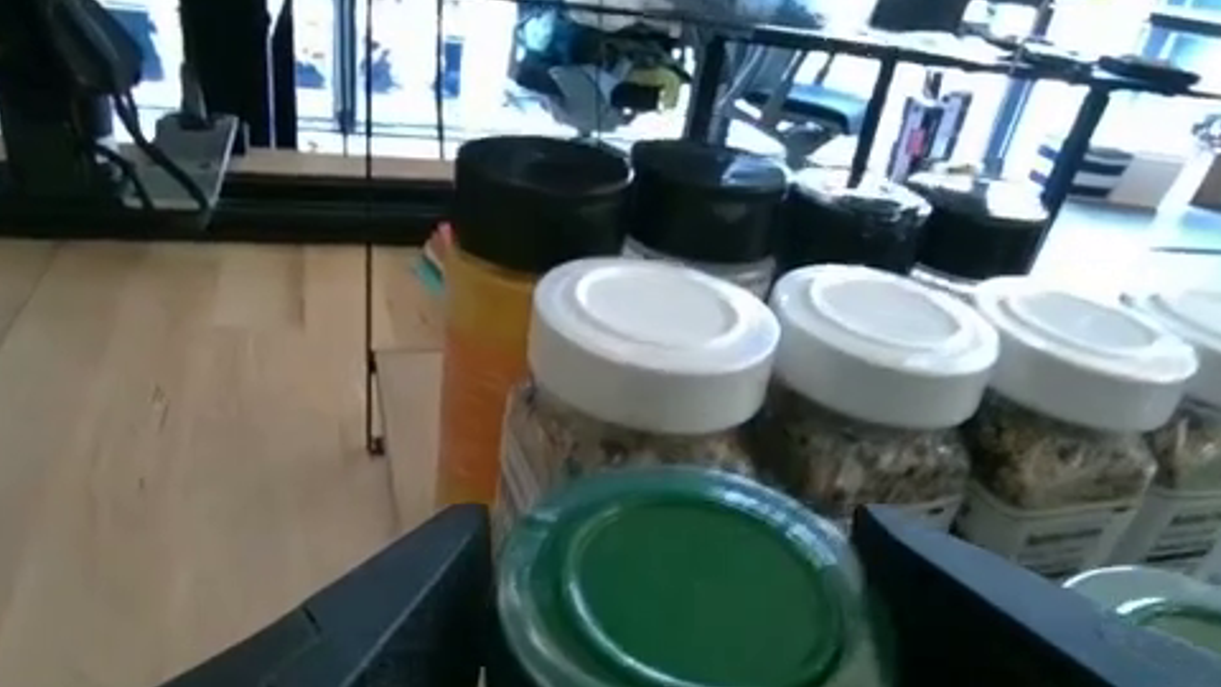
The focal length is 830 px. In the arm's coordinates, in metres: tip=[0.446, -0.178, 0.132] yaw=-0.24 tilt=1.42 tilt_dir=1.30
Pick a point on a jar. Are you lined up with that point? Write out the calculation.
Jar: pixel (677, 634)
Spot straight below the gripper: (677, 536)
Offset right in the image ≈ -0.004 m
Offset up in the image ≈ -0.024 m
Image right, in the arm's axes = (cos(yaw), sin(yaw)) = (cos(-0.24), sin(-0.24)) = (0.971, -0.238)
Image up, in the arm's axes = (-sin(yaw), cos(yaw)) = (0.238, 0.971)
Move = offset right * image right + offset up * image up = -0.004 * (0.971, -0.238) + (-0.024) * (0.238, 0.971) = (-0.010, -0.022) m
Target = tip + move = (0.446, -0.178) + (-0.010, -0.022) = (0.436, -0.200) m
Length of the move = sqrt((-0.010)^2 + (-0.022)^2) = 0.024 m
Lined up (within 0.02 m)? 0.024 >= 0.02, so no
